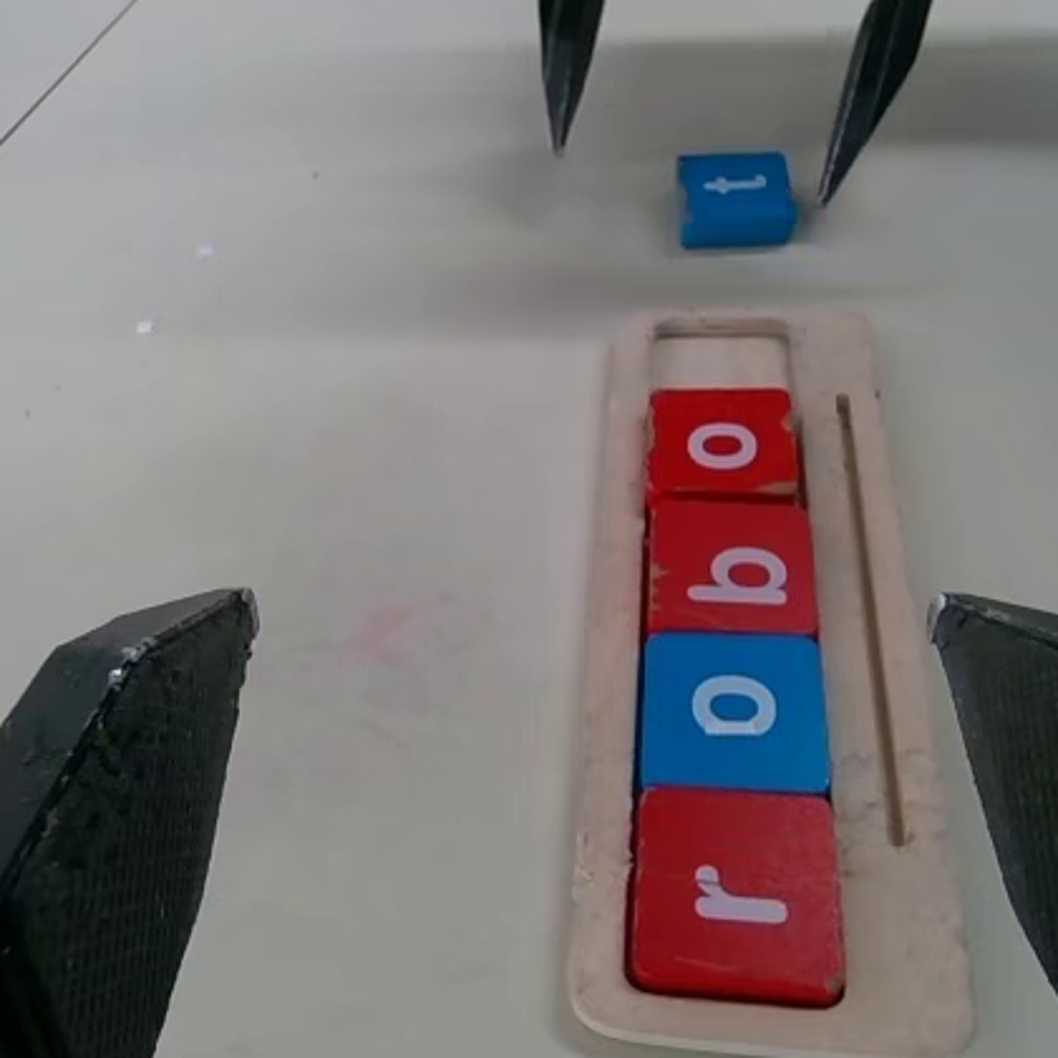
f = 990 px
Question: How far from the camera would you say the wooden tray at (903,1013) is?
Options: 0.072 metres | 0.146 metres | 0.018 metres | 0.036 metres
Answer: 0.146 metres

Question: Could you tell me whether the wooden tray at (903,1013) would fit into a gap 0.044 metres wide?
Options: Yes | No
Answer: No

